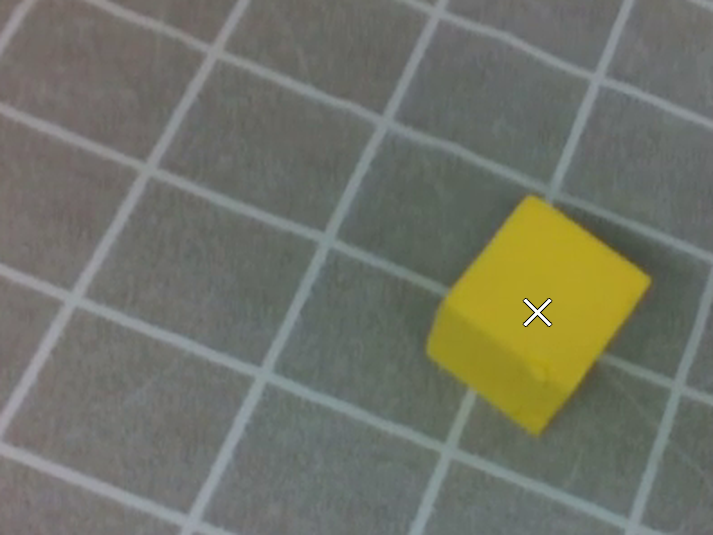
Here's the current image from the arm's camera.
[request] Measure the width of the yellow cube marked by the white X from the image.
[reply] Approx. 0.034 m
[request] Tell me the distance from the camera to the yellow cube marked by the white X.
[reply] Approx. 0.233 m
